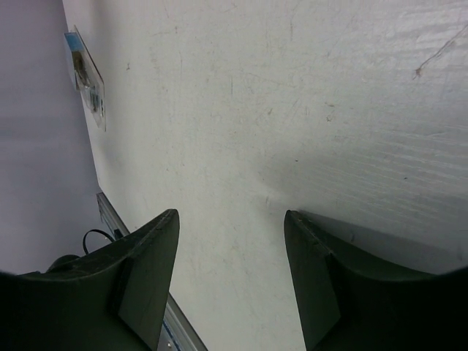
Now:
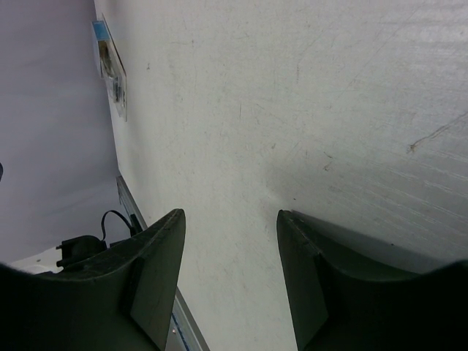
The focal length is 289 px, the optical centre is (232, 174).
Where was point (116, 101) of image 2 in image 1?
[94, 111]
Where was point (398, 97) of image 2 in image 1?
[399, 25]
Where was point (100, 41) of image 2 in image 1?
[74, 52]
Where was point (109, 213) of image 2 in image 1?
[90, 232]
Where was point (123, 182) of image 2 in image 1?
[105, 198]
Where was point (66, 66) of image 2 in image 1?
[38, 81]
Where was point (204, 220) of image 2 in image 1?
[197, 212]
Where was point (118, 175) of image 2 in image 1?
[99, 191]
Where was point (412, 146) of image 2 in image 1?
[417, 71]
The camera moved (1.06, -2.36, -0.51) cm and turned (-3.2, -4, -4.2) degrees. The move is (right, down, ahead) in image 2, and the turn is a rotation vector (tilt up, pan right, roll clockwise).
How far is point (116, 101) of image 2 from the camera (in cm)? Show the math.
Match in image 1: (94, 111)
Lens distortion: small
With the camera's turn undone = (94, 111) rotated by (3.2, 4, 4.2) degrees = (122, 87)
Shift in y = 87 - 101 = -14 px
Pixels from centre = 87 - 174 = -87 px
Depth = (focal length * move down - pixels from centre * move ahead) / shift = (289 * (-2.36) - (-87) * (-0.51)) / (-14) = (-682.04 - 44.37) / (-14) = -726.41 / (-14) = 51.9 cm
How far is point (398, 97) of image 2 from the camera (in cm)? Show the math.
Match in image 1: (399, 25)
Lens distortion: small
With the camera's turn undone = (399, 25) rotated by (3.2, 4, 4.2) degrees = (445, 11)
Shift in y = 11 - 97 = -86 px
Pixels from centre = 11 - 174 = -163 px
Depth = (focal length * move down - pixels from centre * move ahead) / shift = (289 * (-2.36) - (-163) * (-0.51)) / (-86) = (-682.04 - 83.13) / (-86) = -765.17 / (-86) = 8.9 cm
